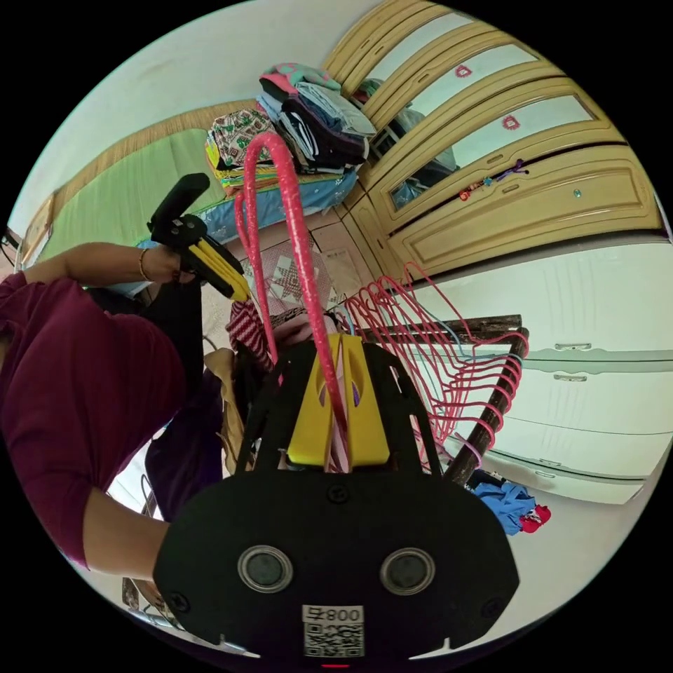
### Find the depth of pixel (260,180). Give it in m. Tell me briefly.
It's roughly 0.83m from the lens.

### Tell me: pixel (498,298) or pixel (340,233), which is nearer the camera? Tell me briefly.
pixel (498,298)

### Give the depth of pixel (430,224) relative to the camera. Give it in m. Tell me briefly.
Approximately 1.22m.

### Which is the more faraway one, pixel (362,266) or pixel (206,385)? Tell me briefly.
My answer is pixel (362,266).

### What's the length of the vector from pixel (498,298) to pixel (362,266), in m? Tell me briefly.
That's roughly 1.42m.

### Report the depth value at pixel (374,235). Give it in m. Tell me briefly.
It's 1.75m away.

